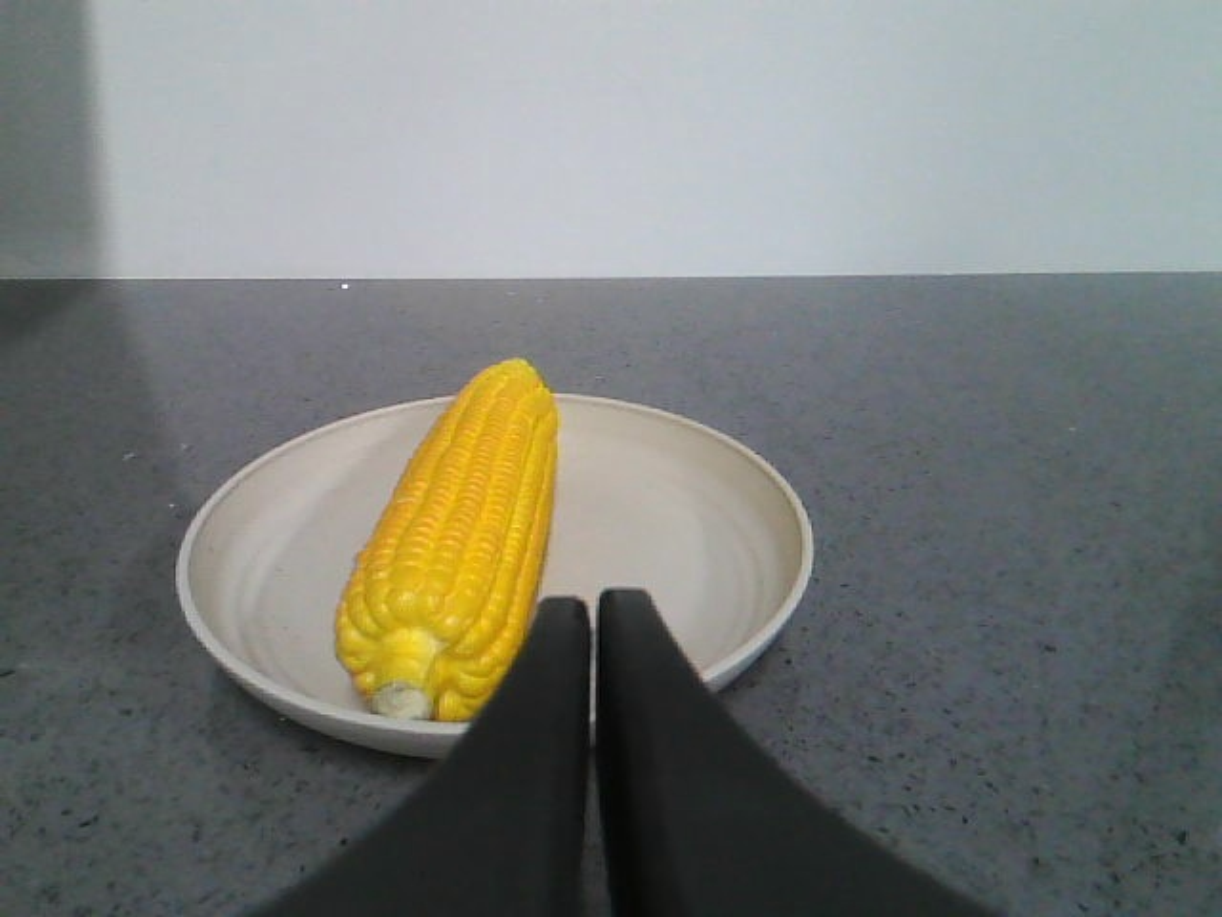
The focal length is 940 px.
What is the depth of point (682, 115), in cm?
60.9
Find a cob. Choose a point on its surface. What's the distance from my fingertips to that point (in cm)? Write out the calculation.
Where the fingertips would meet: pixel (592, 647), depth ≈ 12.0 cm
Cob: pixel (443, 583), depth ≈ 23.4 cm
Ahead = object depth - fingertip depth = 23.4 - 12.0 = 11.4 cm
Right of the fingertips ≈ -3.7 cm
Down from the fingertips ≈ 1.3 cm
Total distance = √(ahead² + right² + down²) = √(11.4² + (-3.7)² + 1.3²) = 12.1 cm
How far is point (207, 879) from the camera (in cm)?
20.1
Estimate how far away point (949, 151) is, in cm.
62.1
